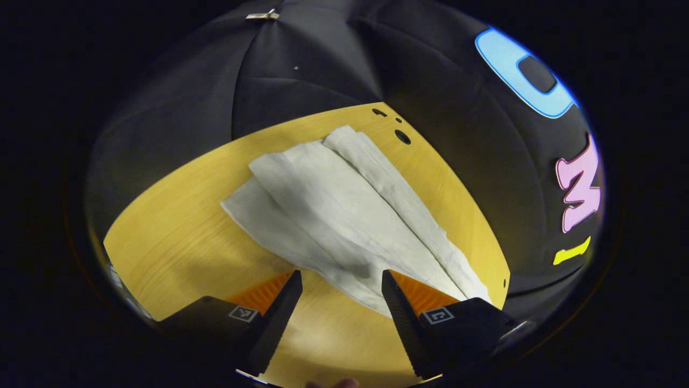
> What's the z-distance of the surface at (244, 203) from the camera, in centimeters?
13.5
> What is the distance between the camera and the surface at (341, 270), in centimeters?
15.1
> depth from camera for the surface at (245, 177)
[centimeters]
14.8
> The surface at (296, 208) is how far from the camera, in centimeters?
16.0
